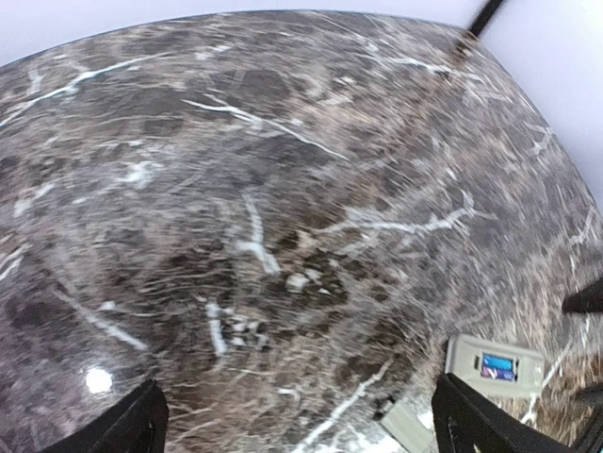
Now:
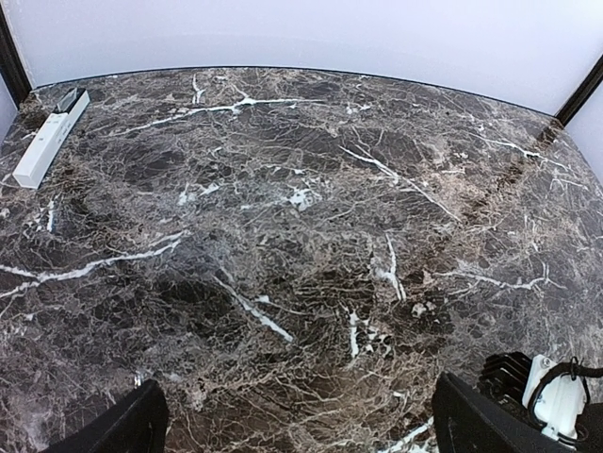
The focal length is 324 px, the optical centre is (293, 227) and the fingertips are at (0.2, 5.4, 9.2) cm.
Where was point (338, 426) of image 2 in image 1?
[219, 438]
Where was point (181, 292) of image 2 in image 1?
[28, 315]
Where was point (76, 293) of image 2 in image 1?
out of view
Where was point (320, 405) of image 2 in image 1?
[193, 418]
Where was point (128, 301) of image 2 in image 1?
out of view
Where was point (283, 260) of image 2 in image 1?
[120, 254]
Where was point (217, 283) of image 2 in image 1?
[57, 298]
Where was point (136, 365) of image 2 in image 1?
[8, 404]
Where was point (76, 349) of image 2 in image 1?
out of view
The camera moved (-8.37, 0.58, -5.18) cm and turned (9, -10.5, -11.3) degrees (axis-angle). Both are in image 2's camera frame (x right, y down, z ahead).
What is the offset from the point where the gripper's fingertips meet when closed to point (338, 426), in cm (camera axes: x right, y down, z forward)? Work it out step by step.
Same point in image 1: (219, 438)
Lens distortion: too large to triangulate
Depth ~ 22.2 cm
Right of the camera ~ 3.5 cm
Down from the camera ~ 15.7 cm
From the fingertips = (right, down, depth) - fingertips = (3.5, 15.7, 22.2) - (0.2, 5.4, 9.2) = (3.3, 10.3, 13.0) cm
Between the fingers? no
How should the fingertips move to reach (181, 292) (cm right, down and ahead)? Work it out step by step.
Same point in image 1: (28, 315)
Lens distortion: too large to triangulate
Depth ~ 26.0 cm
Right of the camera ~ -9.5 cm
Down from the camera ~ 5.4 cm
From the fingertips = (right, down, depth) - fingertips = (-9.5, 5.4, 26.0) - (0.2, 5.4, 9.2) = (-9.7, 0.0, 16.8) cm
Between the fingers? no
